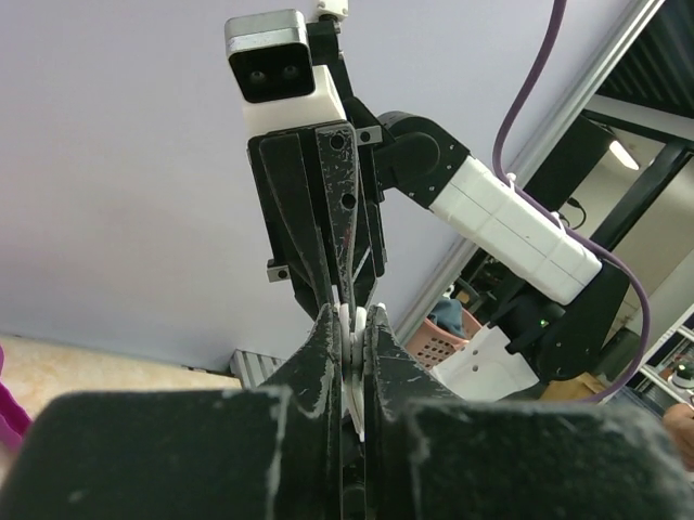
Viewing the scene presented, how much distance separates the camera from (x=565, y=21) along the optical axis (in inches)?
26.01

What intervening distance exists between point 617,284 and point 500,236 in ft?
0.423

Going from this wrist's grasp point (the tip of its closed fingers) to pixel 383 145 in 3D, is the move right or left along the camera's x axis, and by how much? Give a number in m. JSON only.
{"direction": "right", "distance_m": 0.021}

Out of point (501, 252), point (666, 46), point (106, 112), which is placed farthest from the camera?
point (666, 46)

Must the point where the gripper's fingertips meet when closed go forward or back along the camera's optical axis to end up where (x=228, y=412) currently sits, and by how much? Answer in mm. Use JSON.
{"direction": "back", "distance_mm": 116}

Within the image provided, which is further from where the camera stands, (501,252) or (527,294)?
(527,294)

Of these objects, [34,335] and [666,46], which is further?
[666,46]

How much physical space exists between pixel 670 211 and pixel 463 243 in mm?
3947

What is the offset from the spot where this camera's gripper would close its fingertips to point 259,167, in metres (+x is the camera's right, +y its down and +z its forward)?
(-0.054, -0.073, 0.093)

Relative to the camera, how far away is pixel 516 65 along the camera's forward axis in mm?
659

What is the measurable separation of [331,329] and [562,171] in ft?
2.876

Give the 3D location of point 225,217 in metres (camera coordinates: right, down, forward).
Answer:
(-0.184, -0.063, 0.611)

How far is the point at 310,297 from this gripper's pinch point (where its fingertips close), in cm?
11.4

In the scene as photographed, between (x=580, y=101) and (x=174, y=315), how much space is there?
77.1 centimetres

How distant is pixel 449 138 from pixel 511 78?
1.410ft

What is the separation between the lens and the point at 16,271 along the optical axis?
1.732ft

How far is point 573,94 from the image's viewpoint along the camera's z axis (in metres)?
0.730

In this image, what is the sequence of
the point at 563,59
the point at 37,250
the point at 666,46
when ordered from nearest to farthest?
the point at 37,250
the point at 563,59
the point at 666,46

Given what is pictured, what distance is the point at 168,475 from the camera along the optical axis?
0.030m

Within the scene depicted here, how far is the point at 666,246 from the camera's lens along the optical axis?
367.4 centimetres

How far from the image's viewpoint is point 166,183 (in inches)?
21.86

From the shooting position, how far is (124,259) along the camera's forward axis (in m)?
0.579

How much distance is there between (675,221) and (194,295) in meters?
4.339

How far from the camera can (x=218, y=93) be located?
0.527m

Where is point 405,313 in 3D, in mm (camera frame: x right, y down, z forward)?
(107, 109, 871)

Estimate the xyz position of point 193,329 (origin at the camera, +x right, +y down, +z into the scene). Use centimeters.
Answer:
(-25.6, 11.2, 68.1)

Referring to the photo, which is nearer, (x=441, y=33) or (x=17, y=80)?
(x=17, y=80)
